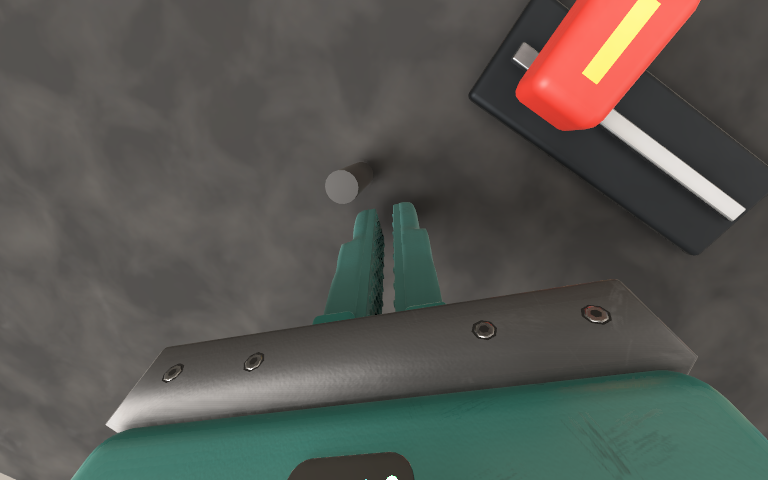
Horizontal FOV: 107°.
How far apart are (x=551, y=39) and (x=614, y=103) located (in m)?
0.031

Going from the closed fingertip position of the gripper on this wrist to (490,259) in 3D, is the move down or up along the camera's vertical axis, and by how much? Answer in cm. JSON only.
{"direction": "down", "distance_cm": 2.1}

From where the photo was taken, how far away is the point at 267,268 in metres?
0.183

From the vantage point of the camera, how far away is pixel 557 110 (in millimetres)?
96

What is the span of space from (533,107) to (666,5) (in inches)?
1.55

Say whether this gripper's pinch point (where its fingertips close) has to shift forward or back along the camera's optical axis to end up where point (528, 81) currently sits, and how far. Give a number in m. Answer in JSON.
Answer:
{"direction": "back", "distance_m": 0.055}

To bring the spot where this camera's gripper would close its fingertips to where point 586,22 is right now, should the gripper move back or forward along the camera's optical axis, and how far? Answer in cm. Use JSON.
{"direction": "back", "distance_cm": 6.7}

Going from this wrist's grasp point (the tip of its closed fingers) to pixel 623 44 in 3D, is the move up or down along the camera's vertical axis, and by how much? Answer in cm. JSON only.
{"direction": "up", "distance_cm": 4.9}

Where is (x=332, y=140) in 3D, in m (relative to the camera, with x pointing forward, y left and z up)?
(0.155, 0.028, 0.054)

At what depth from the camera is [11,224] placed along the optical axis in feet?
0.617

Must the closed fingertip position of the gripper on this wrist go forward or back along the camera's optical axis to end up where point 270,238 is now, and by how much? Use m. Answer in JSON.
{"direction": "forward", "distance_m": 0.024}

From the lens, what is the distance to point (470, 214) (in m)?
0.162

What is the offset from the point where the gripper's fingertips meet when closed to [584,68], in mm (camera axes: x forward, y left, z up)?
(-64, -59, 44)

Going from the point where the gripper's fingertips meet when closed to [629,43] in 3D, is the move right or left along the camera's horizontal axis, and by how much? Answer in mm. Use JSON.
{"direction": "right", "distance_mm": 71}

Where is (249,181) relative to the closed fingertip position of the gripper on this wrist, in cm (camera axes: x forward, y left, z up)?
(1.4, 8.0, 2.5)

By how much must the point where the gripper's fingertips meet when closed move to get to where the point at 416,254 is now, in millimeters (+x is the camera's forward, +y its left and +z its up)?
(-47, -10, -15)

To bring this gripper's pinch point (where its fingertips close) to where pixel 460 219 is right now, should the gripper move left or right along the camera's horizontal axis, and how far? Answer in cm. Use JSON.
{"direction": "right", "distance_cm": 4.1}

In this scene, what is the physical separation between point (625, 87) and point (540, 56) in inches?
1.12

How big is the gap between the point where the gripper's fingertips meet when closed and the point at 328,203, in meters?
0.039

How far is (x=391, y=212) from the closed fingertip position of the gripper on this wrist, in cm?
1.4
